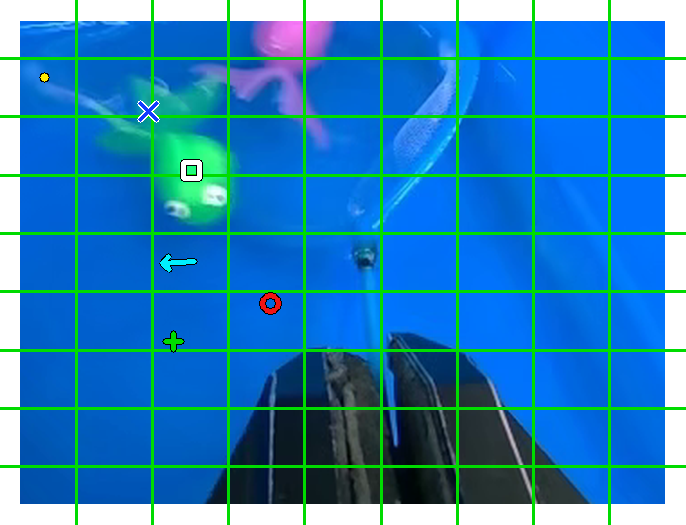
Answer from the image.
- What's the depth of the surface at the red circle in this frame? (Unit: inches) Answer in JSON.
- {"answer_in": 5.7}
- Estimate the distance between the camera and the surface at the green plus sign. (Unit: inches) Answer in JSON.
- {"answer_in": 5.5}
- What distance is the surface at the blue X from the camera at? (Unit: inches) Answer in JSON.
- {"answer_in": 6.3}
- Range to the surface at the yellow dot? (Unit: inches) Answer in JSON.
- {"answer_in": 6.4}
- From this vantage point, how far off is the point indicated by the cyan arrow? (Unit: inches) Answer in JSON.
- {"answer_in": 5.8}
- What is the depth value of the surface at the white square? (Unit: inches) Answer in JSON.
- {"answer_in": 5.7}
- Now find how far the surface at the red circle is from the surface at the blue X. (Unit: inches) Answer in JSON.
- {"answer_in": 2.1}
